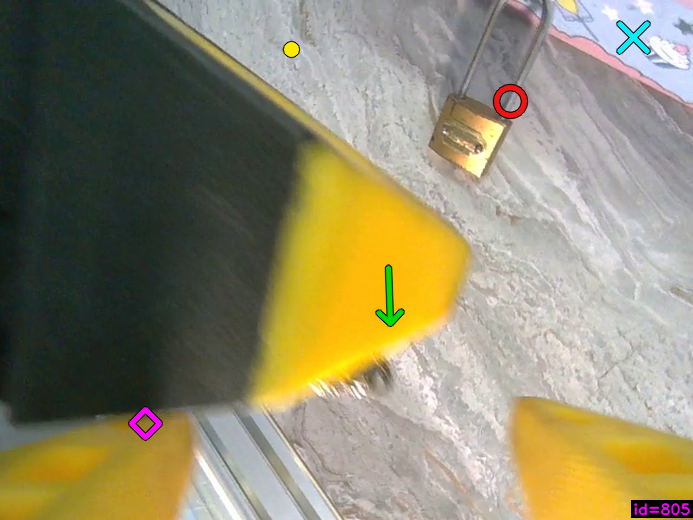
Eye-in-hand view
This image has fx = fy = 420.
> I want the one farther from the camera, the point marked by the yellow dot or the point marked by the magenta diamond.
the point marked by the yellow dot
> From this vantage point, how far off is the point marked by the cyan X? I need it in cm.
14.6 cm
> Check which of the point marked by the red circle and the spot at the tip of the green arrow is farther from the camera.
the point marked by the red circle
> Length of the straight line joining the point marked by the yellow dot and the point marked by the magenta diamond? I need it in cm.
22.3 cm
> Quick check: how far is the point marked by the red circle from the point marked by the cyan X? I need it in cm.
5.1 cm
